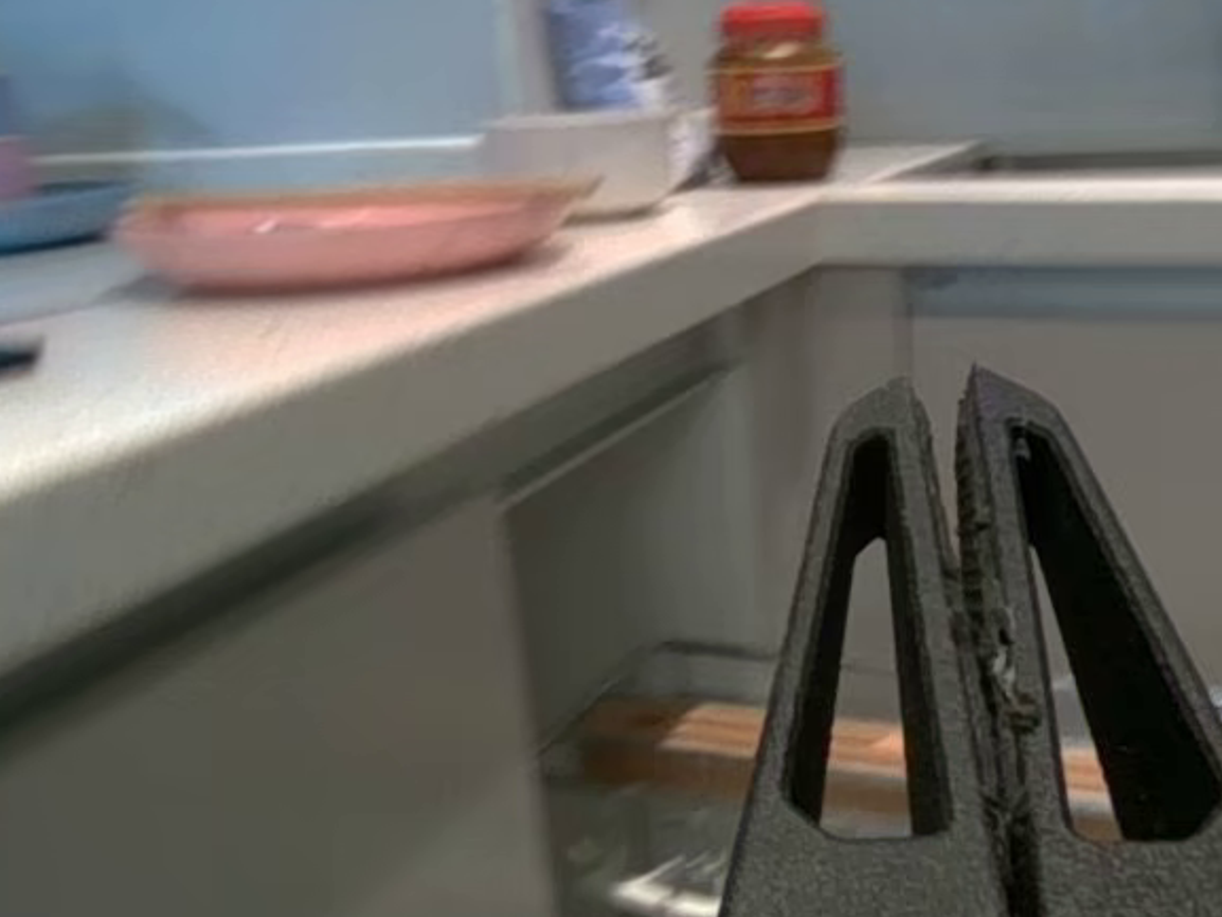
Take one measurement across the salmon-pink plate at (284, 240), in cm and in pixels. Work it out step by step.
Physical span: about 16.9 cm
Endpoints: (126, 248), (558, 227)
Span in the image = sqrt((558 - 126)^2 + (248 - 227)^2) = 433 px
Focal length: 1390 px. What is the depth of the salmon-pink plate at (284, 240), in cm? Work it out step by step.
Distance = focal length * physical span / span in the image = 1390 * 16.9 / 433 = 54.3 cm
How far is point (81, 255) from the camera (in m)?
0.685
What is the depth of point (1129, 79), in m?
1.322
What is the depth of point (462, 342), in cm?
47.0
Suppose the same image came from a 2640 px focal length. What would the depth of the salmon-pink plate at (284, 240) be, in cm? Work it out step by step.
Distance = focal length * physical span / span in the image = 2640 * 16.9 / 433 = 103.0 cm
